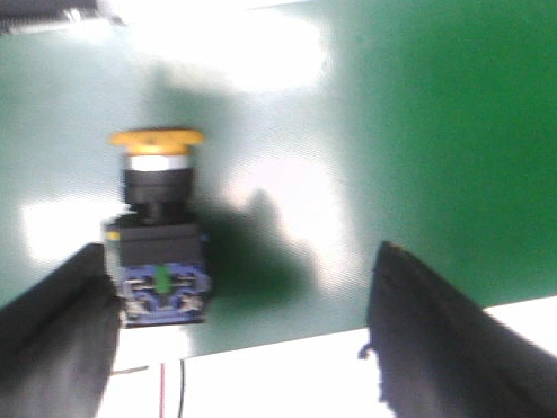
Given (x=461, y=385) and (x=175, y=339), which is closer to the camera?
(x=461, y=385)

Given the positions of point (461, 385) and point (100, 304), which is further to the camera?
point (100, 304)

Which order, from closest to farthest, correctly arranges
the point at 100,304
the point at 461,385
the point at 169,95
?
the point at 461,385 → the point at 100,304 → the point at 169,95

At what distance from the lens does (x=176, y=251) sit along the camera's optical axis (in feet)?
0.613

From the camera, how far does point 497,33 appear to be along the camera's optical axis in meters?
0.250

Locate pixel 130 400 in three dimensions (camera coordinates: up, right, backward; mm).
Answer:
(-87, -68, -259)

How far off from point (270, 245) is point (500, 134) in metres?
0.115

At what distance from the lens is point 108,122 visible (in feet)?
0.768

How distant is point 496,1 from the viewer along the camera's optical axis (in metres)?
0.248

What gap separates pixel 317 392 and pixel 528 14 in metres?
0.199

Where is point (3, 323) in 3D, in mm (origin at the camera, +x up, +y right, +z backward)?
(-17, -40, -81)

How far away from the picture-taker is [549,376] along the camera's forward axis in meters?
0.075

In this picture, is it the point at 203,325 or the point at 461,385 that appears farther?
the point at 203,325

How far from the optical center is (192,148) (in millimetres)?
239

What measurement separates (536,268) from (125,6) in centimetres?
22.2

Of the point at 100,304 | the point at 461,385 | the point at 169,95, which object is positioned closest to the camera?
the point at 461,385

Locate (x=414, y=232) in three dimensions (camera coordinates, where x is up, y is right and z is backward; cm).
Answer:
(-1.0, 6.1, -25.5)

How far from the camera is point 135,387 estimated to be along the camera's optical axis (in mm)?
258

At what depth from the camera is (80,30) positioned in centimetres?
22.8

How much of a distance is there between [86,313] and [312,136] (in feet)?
0.535

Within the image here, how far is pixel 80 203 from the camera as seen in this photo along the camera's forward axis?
237mm

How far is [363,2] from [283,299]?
0.137 meters

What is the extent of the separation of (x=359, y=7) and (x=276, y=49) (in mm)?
41
